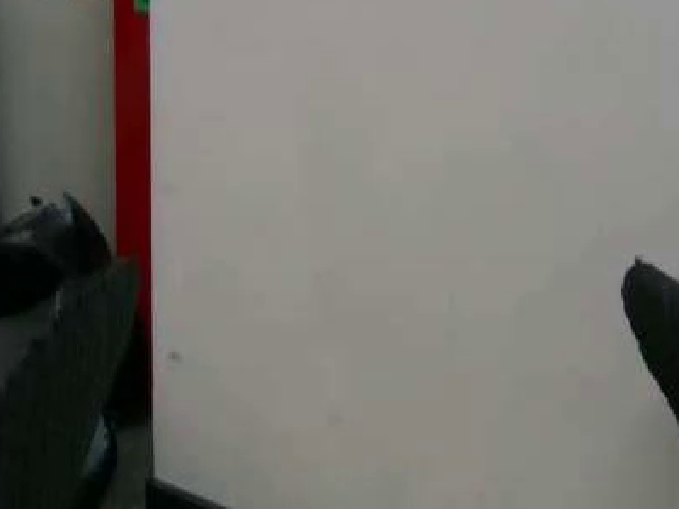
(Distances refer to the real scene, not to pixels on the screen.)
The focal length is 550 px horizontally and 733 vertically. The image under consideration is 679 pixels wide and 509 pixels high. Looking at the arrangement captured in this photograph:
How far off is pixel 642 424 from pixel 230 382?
43.0cm

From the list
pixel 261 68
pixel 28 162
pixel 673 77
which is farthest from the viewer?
pixel 28 162

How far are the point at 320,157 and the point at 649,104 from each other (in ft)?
0.96

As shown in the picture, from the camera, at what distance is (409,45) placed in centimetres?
51.1

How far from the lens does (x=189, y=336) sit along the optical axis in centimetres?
65.3

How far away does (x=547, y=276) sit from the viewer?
1.676ft

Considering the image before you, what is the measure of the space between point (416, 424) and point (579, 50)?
311mm

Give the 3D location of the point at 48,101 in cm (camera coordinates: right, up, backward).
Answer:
(-44.8, 17.6, -84.5)

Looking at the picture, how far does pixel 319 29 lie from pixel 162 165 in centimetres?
21.7

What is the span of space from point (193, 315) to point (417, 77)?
1.078 feet

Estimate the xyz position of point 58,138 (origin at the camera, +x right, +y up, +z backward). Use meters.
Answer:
(-0.436, 0.134, -0.852)

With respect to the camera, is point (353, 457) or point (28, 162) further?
point (28, 162)

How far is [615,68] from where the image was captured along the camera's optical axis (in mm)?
462

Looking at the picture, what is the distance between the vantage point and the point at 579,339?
51.3cm

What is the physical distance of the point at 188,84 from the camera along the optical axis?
59.0 centimetres

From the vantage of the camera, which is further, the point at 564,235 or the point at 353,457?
the point at 353,457

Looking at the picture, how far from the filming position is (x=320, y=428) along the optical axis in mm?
619

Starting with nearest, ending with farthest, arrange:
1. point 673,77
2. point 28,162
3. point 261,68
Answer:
1. point 673,77
2. point 261,68
3. point 28,162

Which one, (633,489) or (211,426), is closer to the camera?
(633,489)

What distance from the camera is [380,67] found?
523mm

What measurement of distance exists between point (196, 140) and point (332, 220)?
0.543 feet

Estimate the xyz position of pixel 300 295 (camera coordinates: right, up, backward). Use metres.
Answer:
(-0.042, -0.034, -0.595)

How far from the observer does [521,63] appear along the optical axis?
48.4cm
